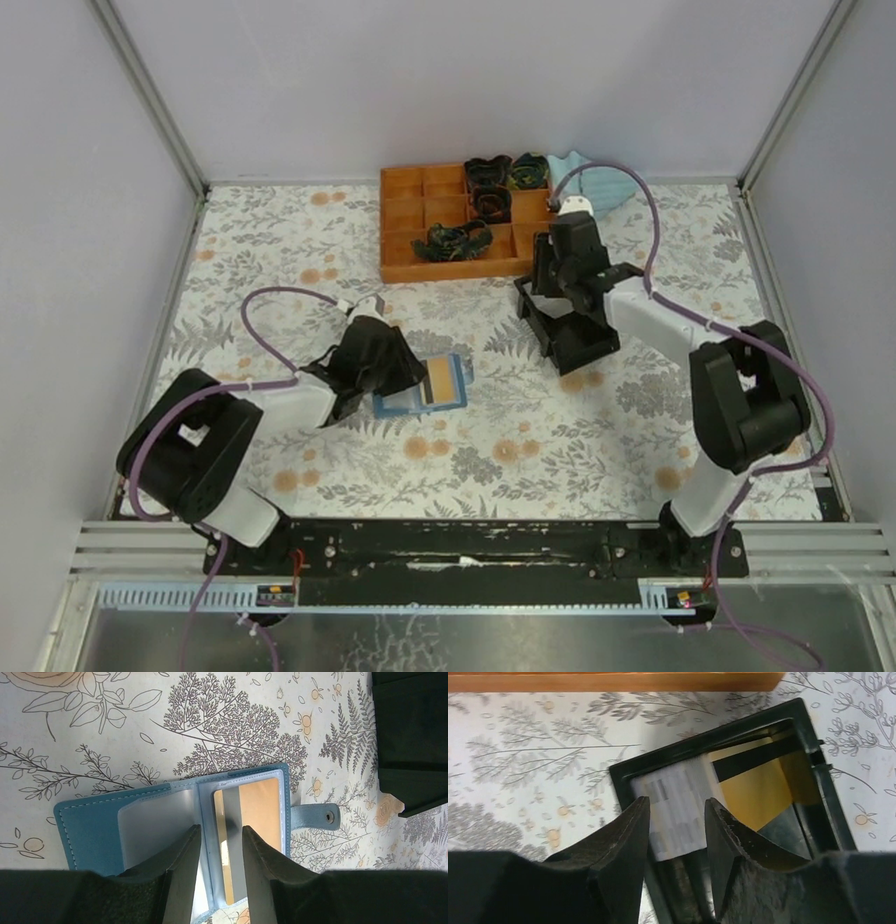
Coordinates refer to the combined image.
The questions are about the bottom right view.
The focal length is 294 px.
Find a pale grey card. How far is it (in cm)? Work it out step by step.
Pixel: (672, 785)
Opposite edges: (668, 766), (697, 850)
Size in pixels = √((697 - 668)² + (850 - 766)²) = 89 px
True size ≈ 5.2 cm
Distance = focal length × true size / size in pixels = 294 × 5.2 / 89 = 17.2 cm
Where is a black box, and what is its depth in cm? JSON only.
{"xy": [706, 740], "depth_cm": 16.7}
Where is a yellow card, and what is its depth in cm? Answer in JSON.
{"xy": [758, 790], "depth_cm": 19.8}
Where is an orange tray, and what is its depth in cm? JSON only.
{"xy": [592, 676], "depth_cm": 21.4}
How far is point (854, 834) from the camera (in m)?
0.229
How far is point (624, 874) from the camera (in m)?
0.084
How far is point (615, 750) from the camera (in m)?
0.256
